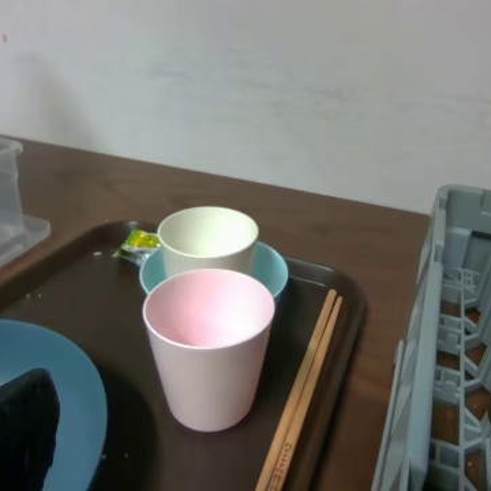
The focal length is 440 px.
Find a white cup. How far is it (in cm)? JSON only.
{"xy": [209, 233], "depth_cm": 35.7}
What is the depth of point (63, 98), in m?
0.724
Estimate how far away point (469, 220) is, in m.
0.425
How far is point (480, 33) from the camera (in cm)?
49.1
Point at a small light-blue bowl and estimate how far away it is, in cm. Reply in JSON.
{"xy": [269, 263], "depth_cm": 38.0}
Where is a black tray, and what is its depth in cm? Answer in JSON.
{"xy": [75, 293], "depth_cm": 40.1}
